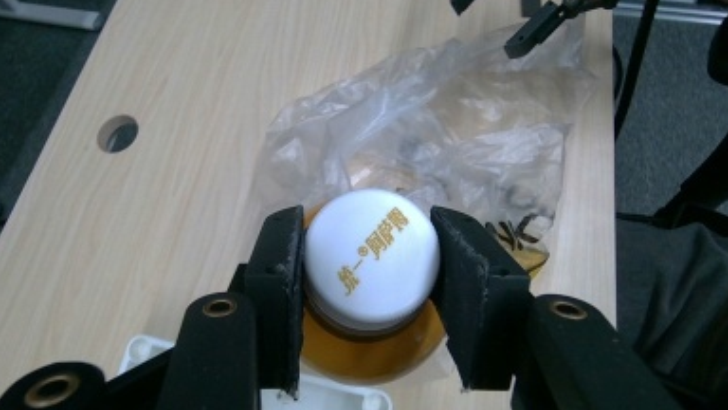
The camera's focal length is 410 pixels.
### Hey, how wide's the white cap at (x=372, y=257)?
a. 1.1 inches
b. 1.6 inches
a

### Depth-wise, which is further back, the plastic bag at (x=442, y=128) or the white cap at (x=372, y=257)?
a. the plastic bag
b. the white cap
a

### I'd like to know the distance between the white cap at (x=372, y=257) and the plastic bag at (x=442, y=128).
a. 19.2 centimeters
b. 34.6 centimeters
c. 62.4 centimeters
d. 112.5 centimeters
b

